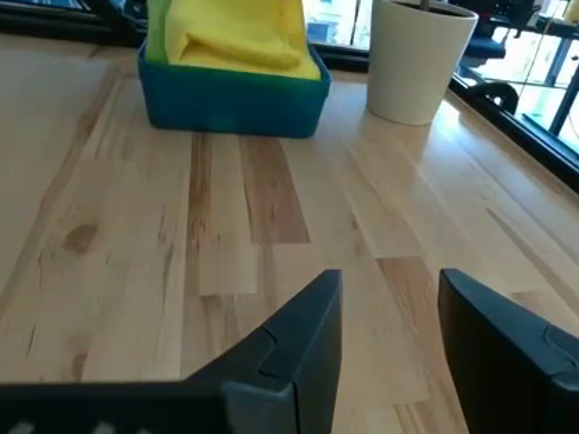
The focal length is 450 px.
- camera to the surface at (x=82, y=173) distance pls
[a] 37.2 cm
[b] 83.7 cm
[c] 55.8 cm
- [a]
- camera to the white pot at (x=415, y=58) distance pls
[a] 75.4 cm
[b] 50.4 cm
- [b]
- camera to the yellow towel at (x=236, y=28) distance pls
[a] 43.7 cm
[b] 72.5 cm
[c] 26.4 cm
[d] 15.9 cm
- [a]
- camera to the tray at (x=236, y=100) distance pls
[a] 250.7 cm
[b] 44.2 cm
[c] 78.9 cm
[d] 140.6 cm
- [b]
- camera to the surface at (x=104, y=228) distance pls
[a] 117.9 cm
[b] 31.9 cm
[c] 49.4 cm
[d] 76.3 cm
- [b]
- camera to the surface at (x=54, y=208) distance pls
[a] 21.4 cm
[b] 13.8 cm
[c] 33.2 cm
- [c]
